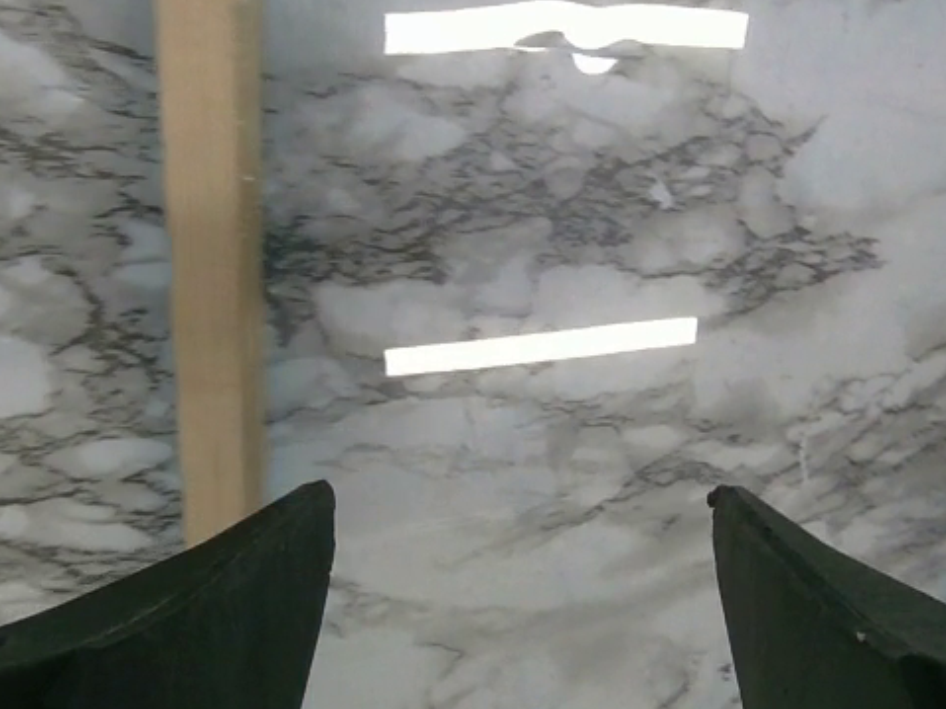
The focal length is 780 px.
Lining my fingers up with the pane at [852, 192] takes a sideways move of 101 millimeters right.
Counting only the direction the gripper points, the pane at [852, 192] is ahead of the jaw tips by 129 millimeters.
